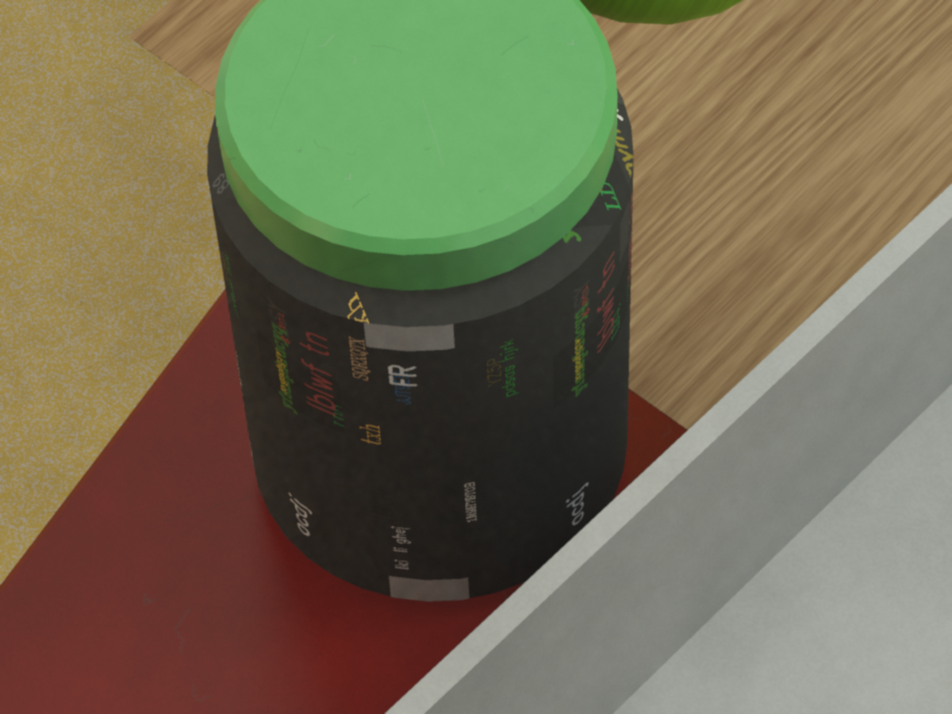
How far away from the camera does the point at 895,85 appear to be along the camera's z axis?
0.750 meters

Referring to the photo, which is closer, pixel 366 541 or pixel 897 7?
pixel 366 541

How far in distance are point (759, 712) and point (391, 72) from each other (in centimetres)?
15.8

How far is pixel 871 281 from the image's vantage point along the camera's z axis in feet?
2.060

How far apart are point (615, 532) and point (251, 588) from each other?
0.364ft

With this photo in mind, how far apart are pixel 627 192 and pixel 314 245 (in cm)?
6.2

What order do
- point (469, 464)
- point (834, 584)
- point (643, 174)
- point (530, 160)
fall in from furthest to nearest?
point (643, 174) → point (834, 584) → point (469, 464) → point (530, 160)

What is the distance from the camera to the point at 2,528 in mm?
1466

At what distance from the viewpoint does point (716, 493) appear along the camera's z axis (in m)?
0.627

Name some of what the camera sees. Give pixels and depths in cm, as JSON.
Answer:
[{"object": "jar", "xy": [427, 281], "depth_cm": 58.0}]

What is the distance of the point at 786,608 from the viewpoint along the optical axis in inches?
26.39

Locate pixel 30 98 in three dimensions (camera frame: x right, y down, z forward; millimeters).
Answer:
(-221, -128, 1603)

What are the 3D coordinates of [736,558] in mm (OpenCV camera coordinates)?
(53, 41, 659)

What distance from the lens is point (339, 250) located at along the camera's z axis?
1.891 feet

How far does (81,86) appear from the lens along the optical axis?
1607mm

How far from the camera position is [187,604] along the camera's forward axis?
2.226 feet

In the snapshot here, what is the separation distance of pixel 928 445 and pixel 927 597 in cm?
3.7

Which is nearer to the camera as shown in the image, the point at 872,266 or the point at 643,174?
the point at 872,266
